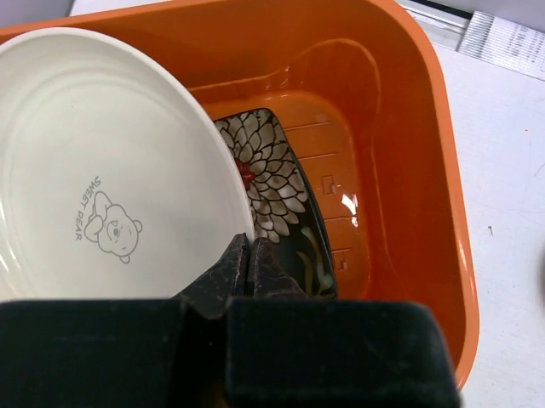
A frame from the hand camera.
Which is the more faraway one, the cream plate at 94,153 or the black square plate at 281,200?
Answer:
The black square plate
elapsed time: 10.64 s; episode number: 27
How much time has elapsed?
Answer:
10.64 s
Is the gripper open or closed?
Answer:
Closed, on the plate's rim
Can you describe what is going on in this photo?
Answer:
A dark gripper is at the rim of a cream plate printed with a bear and the words "SWEET BEAR". The plate is over an orange bin, which also holds a dark dish with a petal pattern. The bin sits on a white surface.
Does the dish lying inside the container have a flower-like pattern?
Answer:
Yes, it has a pattern of pale petals around a red center.
